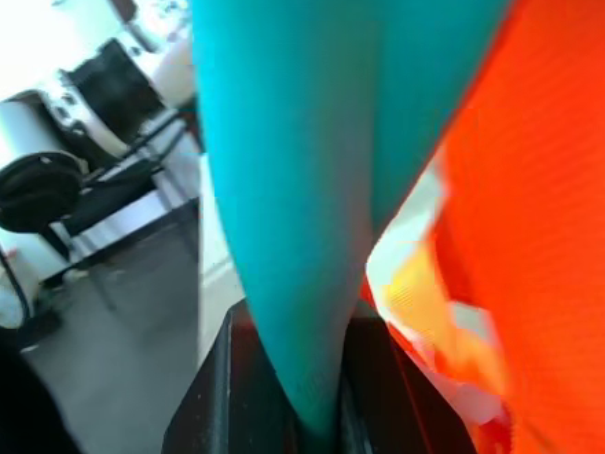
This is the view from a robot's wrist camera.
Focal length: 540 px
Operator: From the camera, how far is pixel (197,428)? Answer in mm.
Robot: about 59 mm
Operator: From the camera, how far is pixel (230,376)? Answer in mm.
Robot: about 61 mm
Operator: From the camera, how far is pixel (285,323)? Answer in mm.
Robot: about 61 mm
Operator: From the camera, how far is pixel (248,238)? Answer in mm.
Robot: about 59 mm
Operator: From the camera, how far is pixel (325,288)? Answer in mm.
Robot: about 61 mm
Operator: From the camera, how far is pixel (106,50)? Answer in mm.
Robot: about 336 mm
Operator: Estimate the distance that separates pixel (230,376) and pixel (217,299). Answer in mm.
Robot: about 276 mm
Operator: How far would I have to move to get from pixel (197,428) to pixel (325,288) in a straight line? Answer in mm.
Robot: about 21 mm
